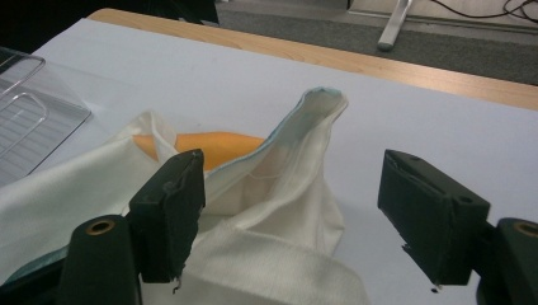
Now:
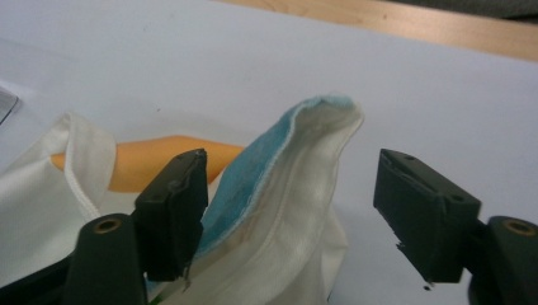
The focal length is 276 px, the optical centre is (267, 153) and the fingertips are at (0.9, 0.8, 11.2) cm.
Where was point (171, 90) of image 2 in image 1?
[211, 111]
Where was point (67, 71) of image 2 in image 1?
[130, 95]
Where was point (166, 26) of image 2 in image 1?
[209, 66]
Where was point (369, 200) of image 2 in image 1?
[374, 202]
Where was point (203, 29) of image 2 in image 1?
[237, 70]
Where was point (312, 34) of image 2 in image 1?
[323, 77]
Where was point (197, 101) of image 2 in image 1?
[230, 119]
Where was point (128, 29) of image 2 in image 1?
[180, 68]
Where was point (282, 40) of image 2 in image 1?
[298, 79]
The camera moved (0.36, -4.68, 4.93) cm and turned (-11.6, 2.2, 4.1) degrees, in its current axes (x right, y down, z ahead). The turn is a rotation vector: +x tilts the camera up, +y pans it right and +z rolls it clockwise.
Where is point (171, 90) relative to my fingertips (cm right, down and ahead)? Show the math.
Match in image 1: (211, 111)
Lens distortion: small
Without the rotation = (211, 111) rotated by (11.6, -2.2, -4.1) degrees = (191, 55)
Disparity in y = 55 − 90 = -35 px
Pixels from centre = 55 − 153 = -98 px
Depth = (focal length × move down − pixels from centre × move ahead) / disparity = (276 × (-4.68) − (-98) × 4.93) / (-35) = (-1291.68 − (-483.14)) / (-35) = -808.54 / (-35) = 23.1 cm
Right of the camera = (x − centre x) × depth / focal length = (171 − 267) × 23.1 / 276 = -8.0 cm
Down from the camera = (y − centre y) × depth / focal length = (90 − 153) × 23.1 / 276 = -5.3 cm
Offset = (right, down, depth) − fingertips = (-8.0, -5.3, 23.1) − (0.9, 0.8, 11.2) = (-8.9, -6.1, 11.9) cm
Between the fingers? no
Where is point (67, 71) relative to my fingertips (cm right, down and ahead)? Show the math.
Match in image 1: (130, 95)
Lens distortion: small
Without the rotation = (130, 95) rotated by (11.6, -2.2, -4.1) degrees = (101, 43)
Disparity in x = 101 − 67 = 34 px
Pixels from centre = 101 − 267 = -166 px
Depth = (focal length × move right − pixels from centre × move ahead) / disparity = (276 × 0.36 − (-166) × 4.93) / 34 = (99.36 − (-818.38)) / 34 = 917.74 / 34 = 27.0 cm
Right of the camera ≈ -19.8 cm
Down from the camera ≈ -8.0 cm
Offset = (right, down, depth) − fingertips = (-19.8, -8.0, 27.0) − (0.9, 0.8, 11.2) = (-20.7, -8.8, 15.8) cm
Between the fingers? no
